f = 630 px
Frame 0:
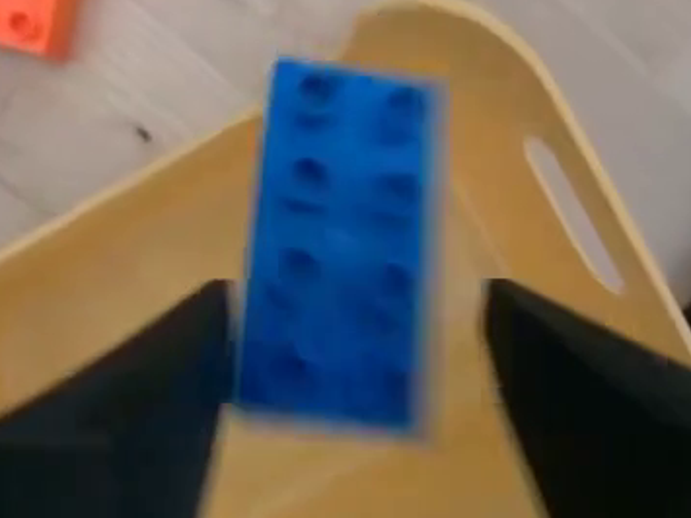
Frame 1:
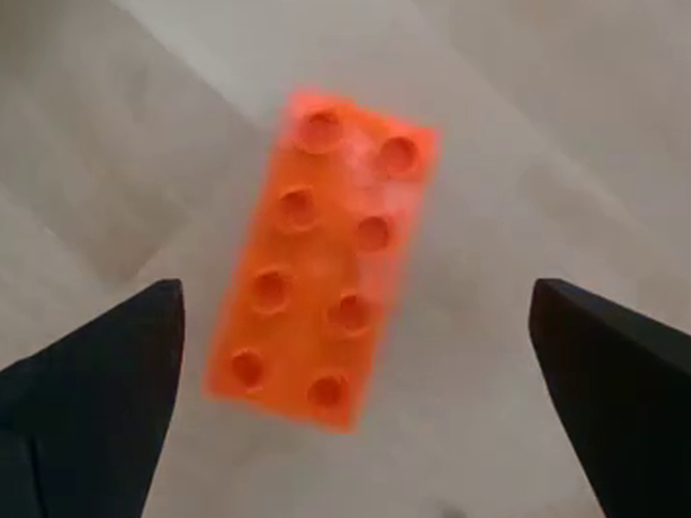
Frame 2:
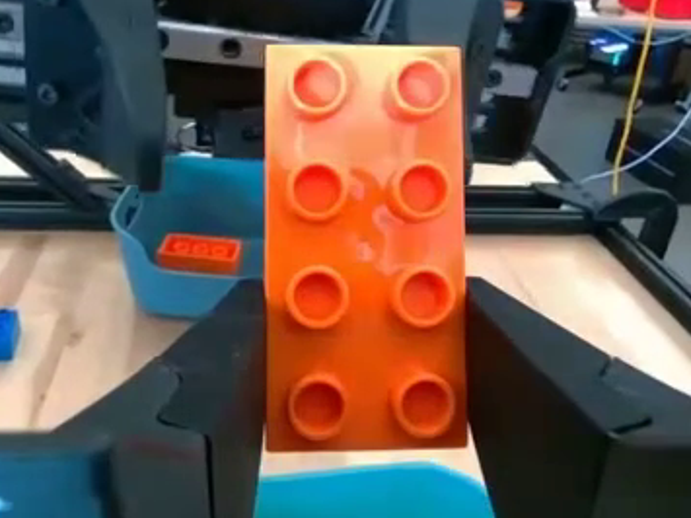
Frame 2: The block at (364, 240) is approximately 3.1 centimetres in width.
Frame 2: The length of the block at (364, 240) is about 6.3 centimetres.
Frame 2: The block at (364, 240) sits 10.0 centimetres from the camera.
